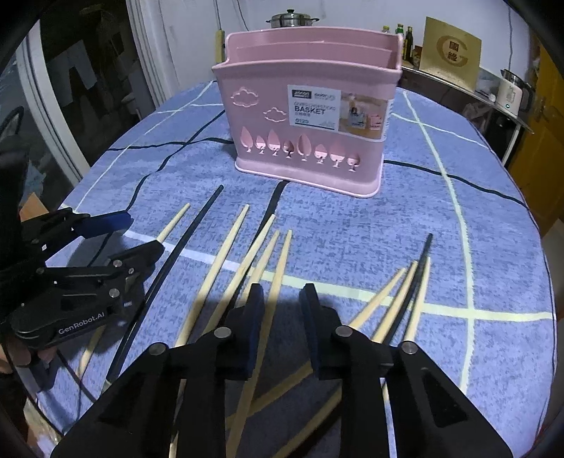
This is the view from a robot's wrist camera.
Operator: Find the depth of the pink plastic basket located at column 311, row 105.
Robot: Approximately 13.3 cm.
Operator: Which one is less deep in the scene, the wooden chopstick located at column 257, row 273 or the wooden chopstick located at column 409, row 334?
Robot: The wooden chopstick located at column 409, row 334.
